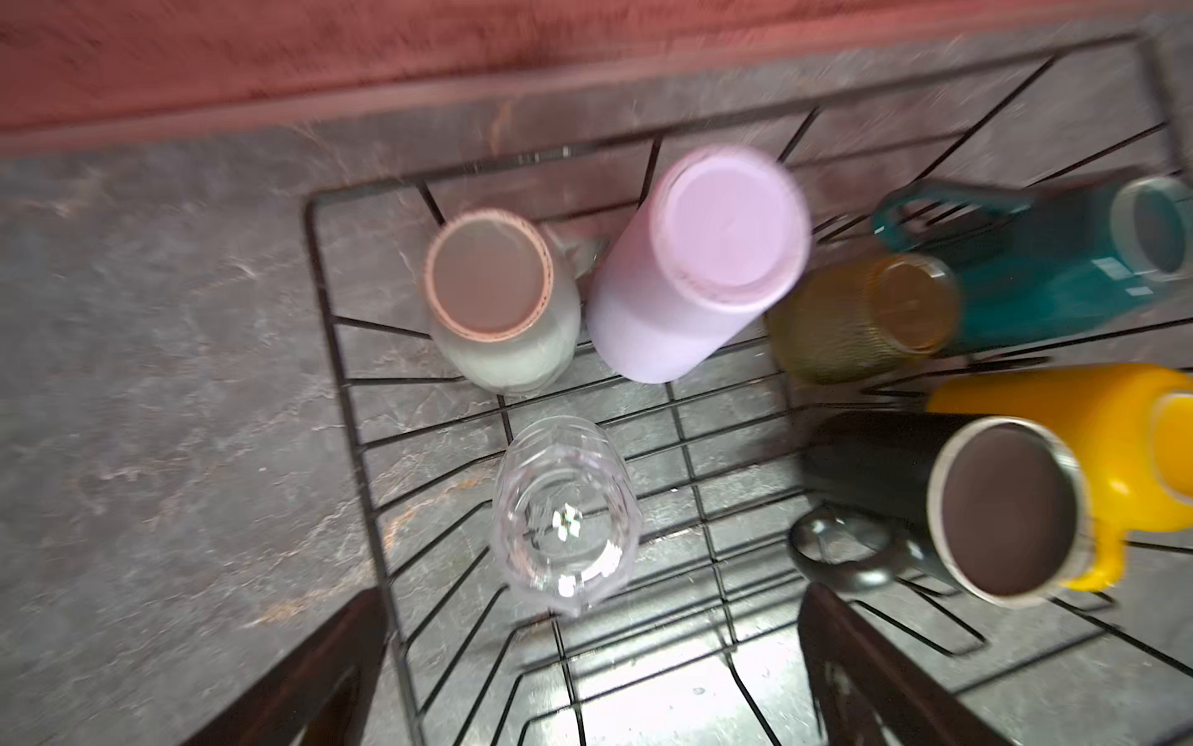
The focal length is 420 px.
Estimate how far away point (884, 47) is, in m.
0.341
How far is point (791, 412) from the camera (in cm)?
29.5
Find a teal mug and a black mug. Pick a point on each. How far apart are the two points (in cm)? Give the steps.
Teal mug: at (1066, 252), depth ≈ 19.8 cm
Black mug: at (967, 485), depth ≈ 18.9 cm
Gap in the image plane ≈ 11.5 cm
Depth gap = 19.8 - 18.9 = 0.9 cm
Total distance = √(gap in the image plane² + depth gap²) = √(11.5² + 0.9²) = 11.5 cm
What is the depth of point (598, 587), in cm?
18.3
